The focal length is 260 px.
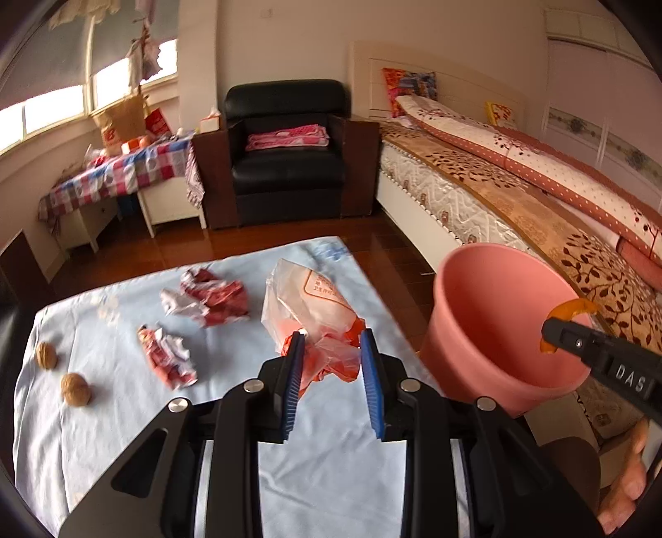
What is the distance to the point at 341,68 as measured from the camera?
138.6 centimetres

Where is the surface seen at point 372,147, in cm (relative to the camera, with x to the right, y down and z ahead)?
(19.8, -62.2, 114.7)

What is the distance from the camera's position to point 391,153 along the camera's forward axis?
43.16 inches

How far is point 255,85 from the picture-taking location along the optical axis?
1.28 meters

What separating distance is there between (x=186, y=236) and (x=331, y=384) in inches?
54.30

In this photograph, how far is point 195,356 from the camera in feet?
0.68

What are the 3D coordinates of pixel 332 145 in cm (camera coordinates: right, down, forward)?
(0.4, -72.2, 132.5)

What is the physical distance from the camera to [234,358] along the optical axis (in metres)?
0.21

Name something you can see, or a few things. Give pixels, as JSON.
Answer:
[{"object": "clear plastic bag", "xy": [306, 298]}, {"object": "desk", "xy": [124, 435]}]

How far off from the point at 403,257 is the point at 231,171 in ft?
3.00

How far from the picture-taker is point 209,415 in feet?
0.21

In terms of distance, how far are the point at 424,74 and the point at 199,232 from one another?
1.81 m

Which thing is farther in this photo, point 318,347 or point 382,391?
point 318,347

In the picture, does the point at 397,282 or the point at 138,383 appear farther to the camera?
the point at 397,282

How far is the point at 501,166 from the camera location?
0.73m

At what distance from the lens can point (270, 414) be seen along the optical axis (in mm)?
67

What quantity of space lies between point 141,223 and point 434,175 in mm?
1795

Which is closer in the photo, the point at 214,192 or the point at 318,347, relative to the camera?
the point at 318,347
